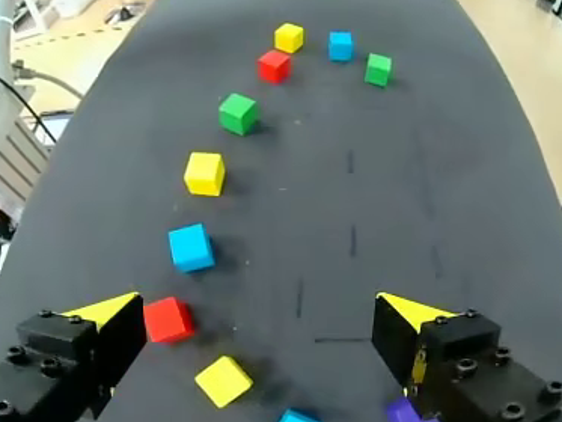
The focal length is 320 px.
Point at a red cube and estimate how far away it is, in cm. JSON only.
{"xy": [167, 321], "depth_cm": 22.2}
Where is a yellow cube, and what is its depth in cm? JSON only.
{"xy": [222, 379], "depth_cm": 19.8}
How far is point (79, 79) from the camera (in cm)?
169.7
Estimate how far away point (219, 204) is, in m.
0.309
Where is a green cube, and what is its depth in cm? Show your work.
Pixel: (238, 110)
Endpoints: (222, 106), (254, 122)
Span in the image = √((254 - 222)² + (122 - 106)²) = 36 px
Real span ≈ 4.0 cm
Distance = focal length × real span / span in the image = 320 × 4.0 / 36 = 35.6 cm
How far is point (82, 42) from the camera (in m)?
1.947
